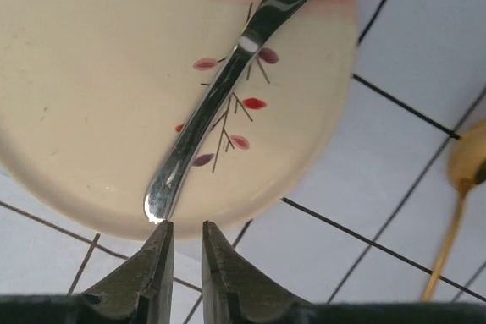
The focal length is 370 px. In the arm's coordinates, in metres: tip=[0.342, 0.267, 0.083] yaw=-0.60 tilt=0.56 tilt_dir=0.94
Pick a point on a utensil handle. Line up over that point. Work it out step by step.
Utensil handle: at (456, 220)
Going straight down, the gripper lands at: (186, 176)
Error right in the picture: about 0.177 m
Error up in the picture: about -0.033 m
Picture right, in the arm's axes = (cos(yaw), sin(yaw)) = (cos(-0.60), sin(-0.60)) = (0.825, -0.565)
Picture up, in the arm's axes = (-sin(yaw), cos(yaw)) = (0.565, 0.825)
Move = error right * picture right + error up * picture up = 0.177 * (0.825, -0.565) + (-0.033) * (0.565, 0.825) = (0.127, -0.127) m
Target = tip + move = (0.342, 0.267) + (0.127, -0.127) = (0.469, 0.140) m
Length of the move = sqrt(0.127^2 + (-0.127)^2) = 0.180 m
Lined up already (within 0.02 m)? 0.180 >= 0.02, so no
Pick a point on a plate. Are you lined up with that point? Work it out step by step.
Plate: at (87, 58)
Going straight down, the gripper lands at: (186, 176)
Error right in the picture: about -0.053 m
Error up in the picture: about 0.065 m
Picture right, in the arm's axes = (cos(yaw), sin(yaw)) = (cos(-0.60), sin(-0.60)) = (0.825, -0.565)
Picture up, in the arm's axes = (-sin(yaw), cos(yaw)) = (0.565, 0.825)
Move = error right * picture right + error up * picture up = -0.053 * (0.825, -0.565) + 0.065 * (0.565, 0.825) = (-0.007, 0.084) m
Target = tip + move = (0.342, 0.267) + (-0.007, 0.084) = (0.335, 0.351) m
Length of the move = sqrt((-0.007)^2 + 0.084^2) = 0.084 m
Lined up (within 0.02 m)? 0.084 >= 0.02, so no
